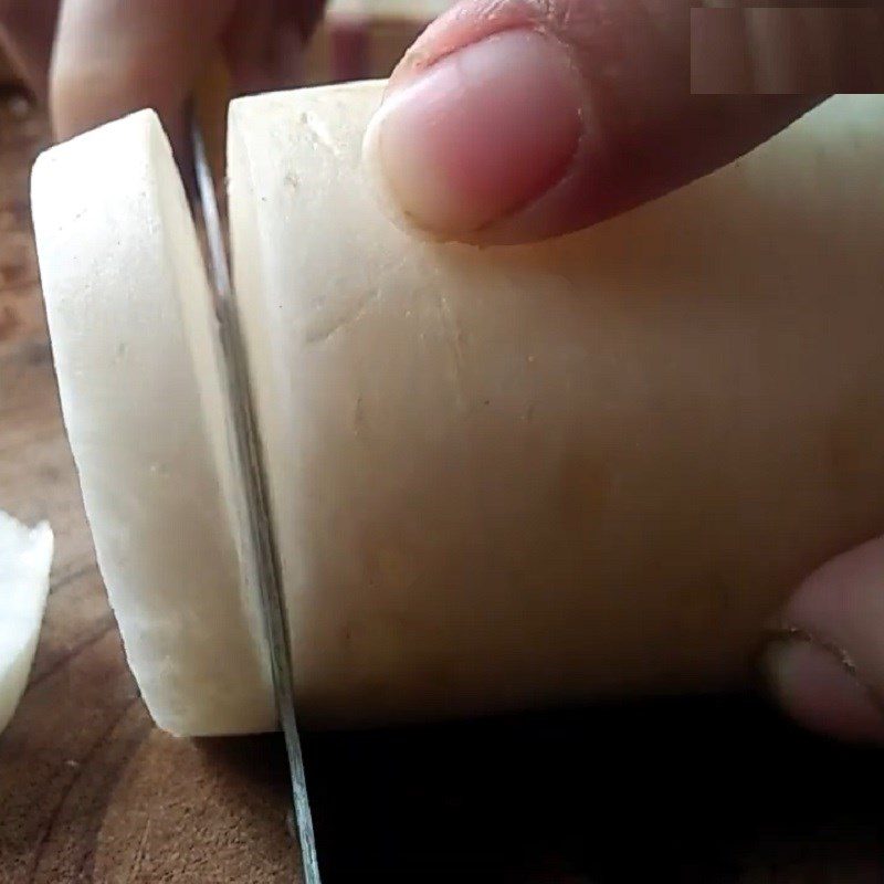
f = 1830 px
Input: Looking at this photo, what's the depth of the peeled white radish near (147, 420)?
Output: 0.159 m
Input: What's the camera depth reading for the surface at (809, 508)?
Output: 0.167 m
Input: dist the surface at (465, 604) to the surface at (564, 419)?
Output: 0.020 m
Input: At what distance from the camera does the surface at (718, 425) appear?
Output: 0.163 m
